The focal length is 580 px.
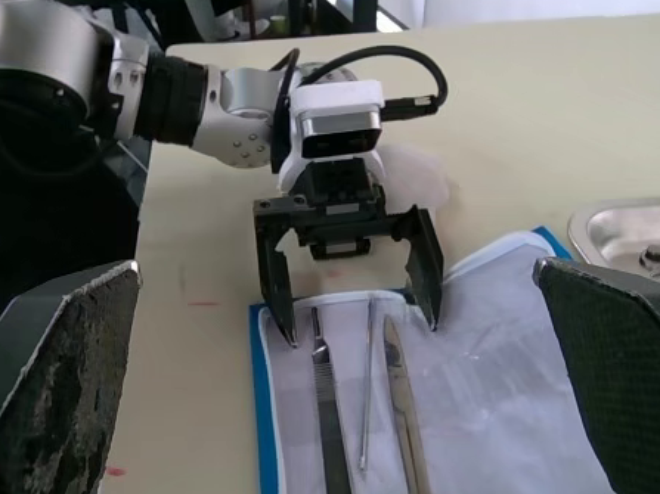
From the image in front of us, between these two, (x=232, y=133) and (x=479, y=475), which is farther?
(x=232, y=133)

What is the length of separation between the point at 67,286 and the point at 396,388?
0.720 ft

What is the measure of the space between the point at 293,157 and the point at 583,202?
21.1cm

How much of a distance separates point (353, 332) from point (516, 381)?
81 mm

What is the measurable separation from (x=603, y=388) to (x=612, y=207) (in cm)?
33.6

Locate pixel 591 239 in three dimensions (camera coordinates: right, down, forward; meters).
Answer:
(0.161, -0.005, 0.370)

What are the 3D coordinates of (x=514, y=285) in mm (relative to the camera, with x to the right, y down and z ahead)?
(102, 21, 330)

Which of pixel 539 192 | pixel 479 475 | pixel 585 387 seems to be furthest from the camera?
pixel 539 192

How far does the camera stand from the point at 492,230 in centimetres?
38.1

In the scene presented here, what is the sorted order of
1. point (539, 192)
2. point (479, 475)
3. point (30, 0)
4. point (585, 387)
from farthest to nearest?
point (539, 192), point (30, 0), point (479, 475), point (585, 387)

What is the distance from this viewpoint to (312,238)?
330 millimetres

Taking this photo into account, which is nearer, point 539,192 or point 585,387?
point 585,387

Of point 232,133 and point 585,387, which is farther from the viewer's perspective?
point 232,133

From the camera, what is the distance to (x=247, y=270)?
0.343 metres

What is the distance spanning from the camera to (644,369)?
2.97 inches

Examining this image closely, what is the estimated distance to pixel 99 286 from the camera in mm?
80

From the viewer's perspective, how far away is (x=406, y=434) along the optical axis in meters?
0.253

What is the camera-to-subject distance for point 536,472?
242 millimetres

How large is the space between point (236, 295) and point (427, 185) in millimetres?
163

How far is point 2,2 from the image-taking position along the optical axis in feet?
0.997

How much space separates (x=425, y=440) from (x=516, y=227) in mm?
182

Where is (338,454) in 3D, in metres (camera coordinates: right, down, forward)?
(0.003, 0.088, 0.245)

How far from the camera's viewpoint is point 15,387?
0.057m
